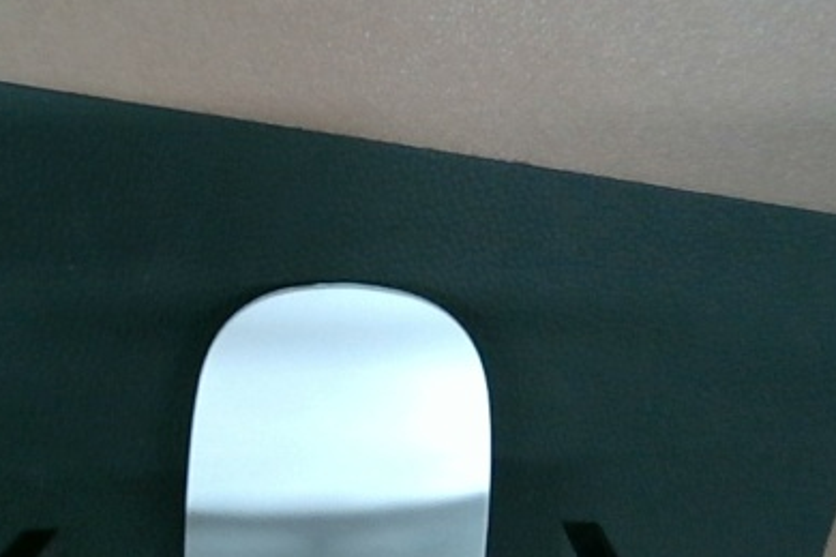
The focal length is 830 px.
At which pixel can you see the mouse, and how far away, in metres?
Answer: (339,506), 0.168 m
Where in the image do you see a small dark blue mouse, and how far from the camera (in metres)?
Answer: I don't see a small dark blue mouse.
